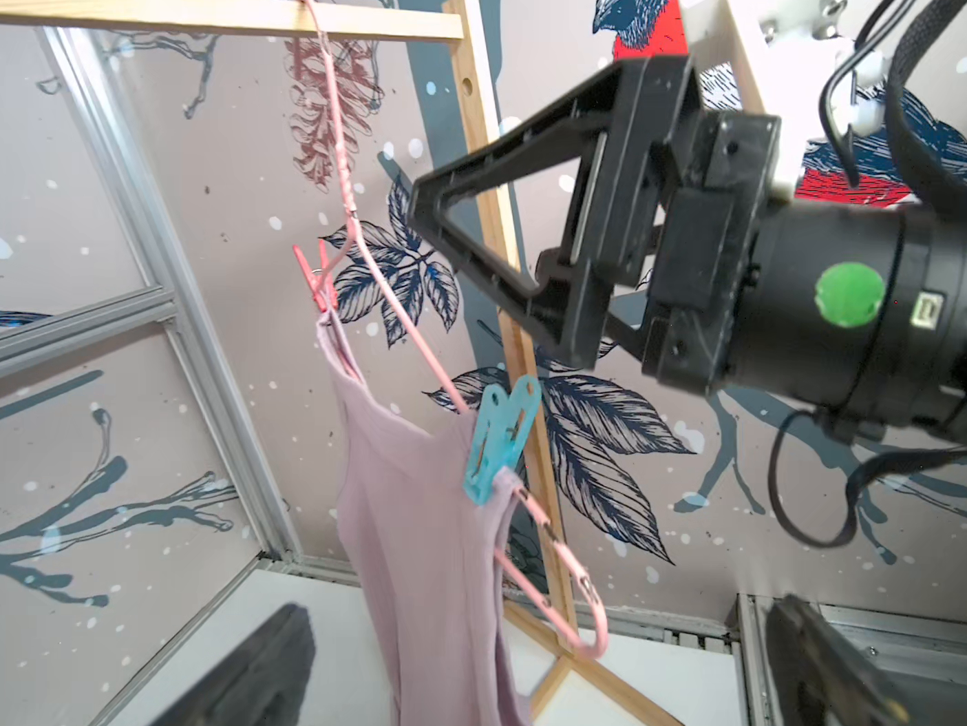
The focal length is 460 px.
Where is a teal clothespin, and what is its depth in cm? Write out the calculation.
Location: (508, 414)
Edges: (474, 432), (523, 446)
Apparent size = √((523 − 474)² + (446 − 432)²) = 51 px
Real size ≈ 1.9 cm
Distance from the camera = focal length × real size ÷ apparent size = 460 × 1.9 ÷ 51 = 17.1 cm
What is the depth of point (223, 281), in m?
0.62
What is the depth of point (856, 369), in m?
0.11
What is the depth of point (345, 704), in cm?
53.0
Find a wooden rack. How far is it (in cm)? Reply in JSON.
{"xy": [132, 12], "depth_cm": 17.5}
